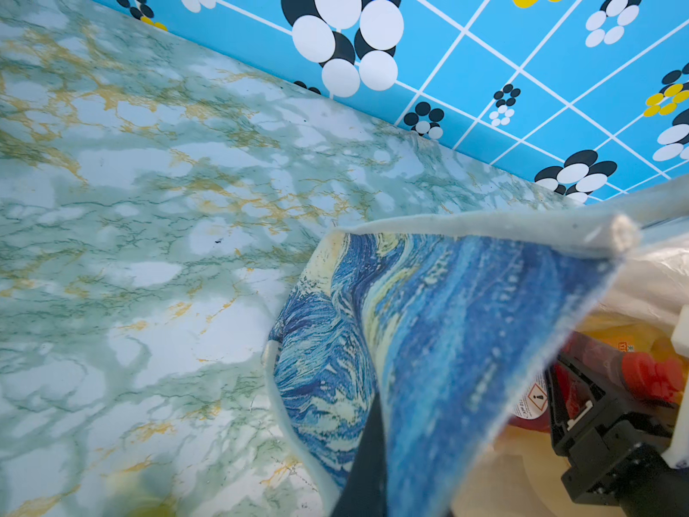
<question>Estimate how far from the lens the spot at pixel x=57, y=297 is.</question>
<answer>27.7 cm</answer>
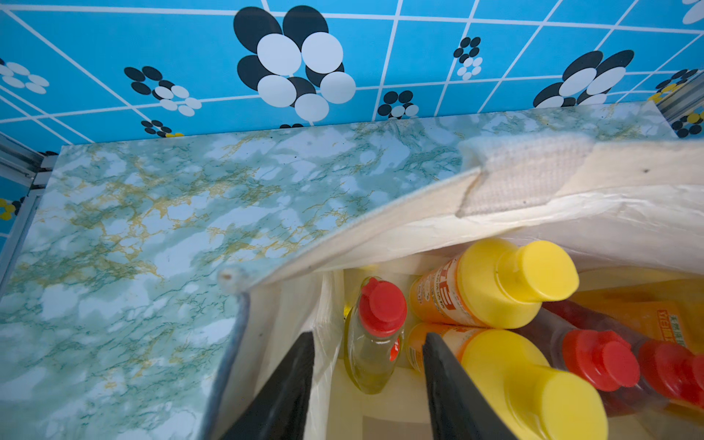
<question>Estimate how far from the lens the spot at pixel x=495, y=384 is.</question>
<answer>12.6 cm</answer>
